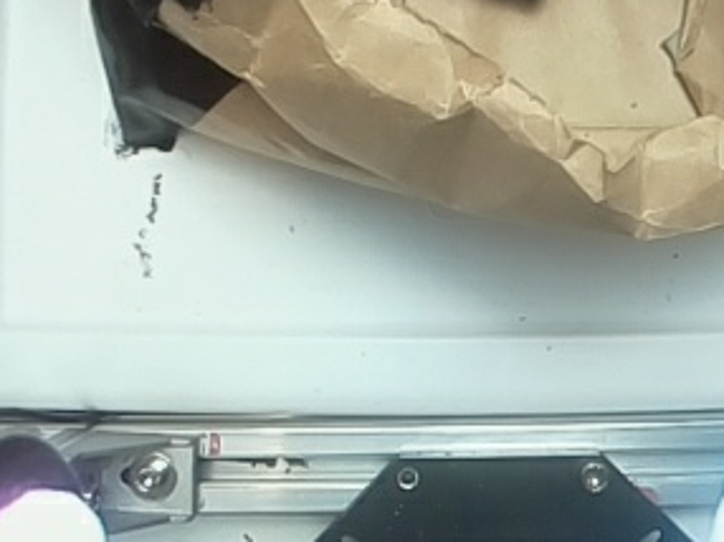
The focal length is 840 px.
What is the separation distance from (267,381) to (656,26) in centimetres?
18.7

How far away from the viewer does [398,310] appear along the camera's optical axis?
29.4cm

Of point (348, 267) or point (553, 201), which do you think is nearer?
point (553, 201)

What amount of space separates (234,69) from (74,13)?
0.468 feet

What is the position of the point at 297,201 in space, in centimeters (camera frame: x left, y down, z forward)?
(2.3, -2.4, 29.6)

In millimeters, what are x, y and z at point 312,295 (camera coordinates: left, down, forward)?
(17, 8, 296)

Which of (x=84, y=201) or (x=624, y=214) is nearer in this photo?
(x=624, y=214)

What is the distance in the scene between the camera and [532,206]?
0.624 ft

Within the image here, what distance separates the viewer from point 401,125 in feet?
0.601

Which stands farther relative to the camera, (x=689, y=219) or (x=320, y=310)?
(x=320, y=310)

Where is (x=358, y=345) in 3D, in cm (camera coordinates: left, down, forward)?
(0.1, 2.6, 29.5)

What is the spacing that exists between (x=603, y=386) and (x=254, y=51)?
0.176m

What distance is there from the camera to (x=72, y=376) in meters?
0.302

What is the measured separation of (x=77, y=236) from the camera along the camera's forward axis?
0.302m

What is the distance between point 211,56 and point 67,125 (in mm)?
132

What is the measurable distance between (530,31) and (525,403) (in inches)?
5.16

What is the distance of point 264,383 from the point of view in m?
0.297

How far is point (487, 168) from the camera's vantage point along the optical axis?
0.186 metres

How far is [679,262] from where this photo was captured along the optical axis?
0.288m

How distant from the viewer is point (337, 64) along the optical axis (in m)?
0.175

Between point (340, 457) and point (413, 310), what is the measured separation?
58 mm
